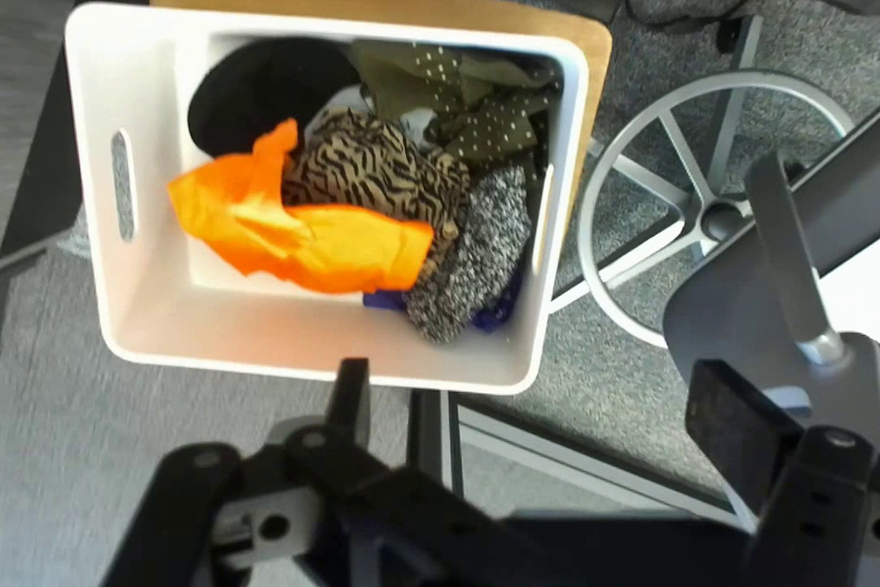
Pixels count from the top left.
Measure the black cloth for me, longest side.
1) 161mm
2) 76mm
1
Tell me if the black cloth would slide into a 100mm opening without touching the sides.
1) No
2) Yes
2
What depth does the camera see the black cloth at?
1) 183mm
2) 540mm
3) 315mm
2
